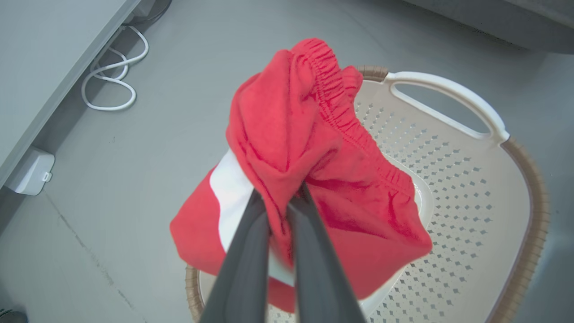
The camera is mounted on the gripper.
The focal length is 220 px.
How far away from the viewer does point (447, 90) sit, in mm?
182 mm
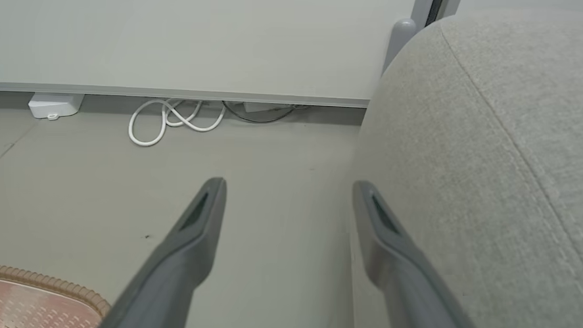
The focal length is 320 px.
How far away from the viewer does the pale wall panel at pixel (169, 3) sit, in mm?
543 mm
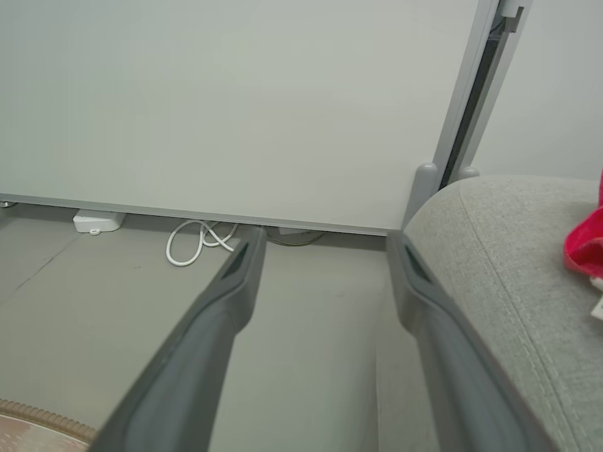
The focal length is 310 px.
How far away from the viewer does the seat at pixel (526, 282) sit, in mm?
176 mm
